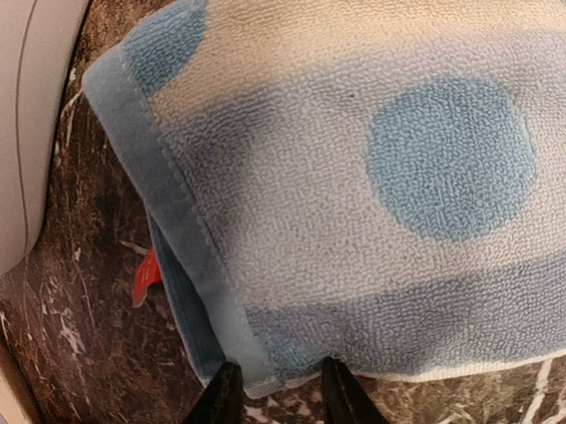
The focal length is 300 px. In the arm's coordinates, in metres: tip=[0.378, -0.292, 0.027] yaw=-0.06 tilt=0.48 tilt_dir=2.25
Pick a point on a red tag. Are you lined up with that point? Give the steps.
Red tag: at (148, 274)
Spot straight below the gripper: (284, 370)
Offset right in the picture ≈ -0.062 m
Offset up in the picture ≈ 0.027 m
Picture right, in the arm's axes = (cos(yaw), sin(yaw)) = (cos(-0.06), sin(-0.06)) = (0.998, -0.060)
Picture up, in the arm's axes = (-sin(yaw), cos(yaw)) = (0.060, 0.998)
Move = offset right · picture right + offset up · picture up = -0.062 · (0.998, -0.060) + 0.027 · (0.060, 0.998) = (-0.060, 0.031) m
Goal = tip + move = (0.378, -0.292) + (-0.060, 0.031) = (0.318, -0.261) m
Distance to move = √((-0.060)² + 0.031²) = 0.068 m
Lined up (within 0.02 m)? 0.068 ≥ 0.02, so no
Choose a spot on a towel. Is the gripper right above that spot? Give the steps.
Towel: at (345, 167)
Spot straight below the gripper: (284, 370)
Offset right in the picture ≈ 0.020 m
Offset up in the picture ≈ 0.066 m
Picture right, in the arm's axes = (cos(yaw), sin(yaw)) = (cos(-0.06), sin(-0.06)) = (0.998, -0.060)
Picture up, in the arm's axes = (-sin(yaw), cos(yaw)) = (0.060, 0.998)
Move = offset right · picture right + offset up · picture up = 0.020 · (0.998, -0.060) + 0.066 · (0.060, 0.998) = (0.024, 0.065) m
Goal = tip + move = (0.378, -0.292) + (0.024, 0.065) = (0.402, -0.227) m
Distance to move = √(0.024² + 0.065²) = 0.069 m
Lined up (within 0.02 m)? 0.069 ≥ 0.02, so no
